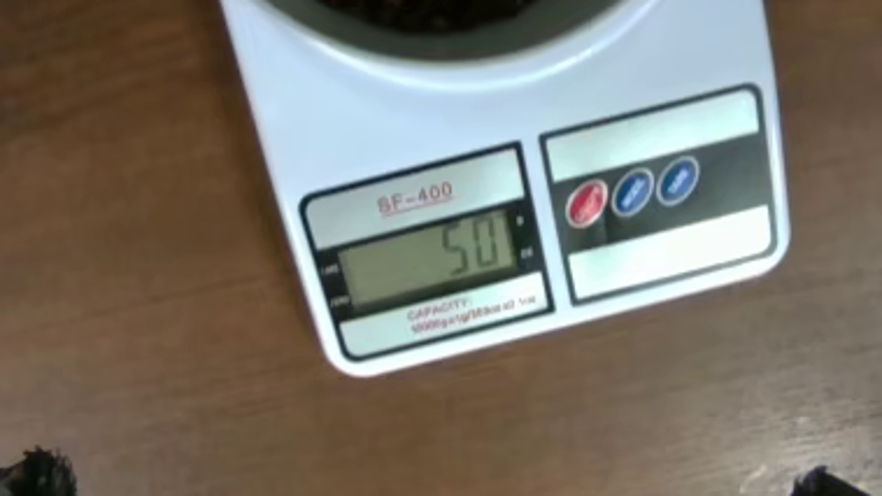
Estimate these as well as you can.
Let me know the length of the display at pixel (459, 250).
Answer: around 5.2cm
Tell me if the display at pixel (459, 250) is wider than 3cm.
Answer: No
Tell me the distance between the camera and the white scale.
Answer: The camera is 22.9cm from the white scale.
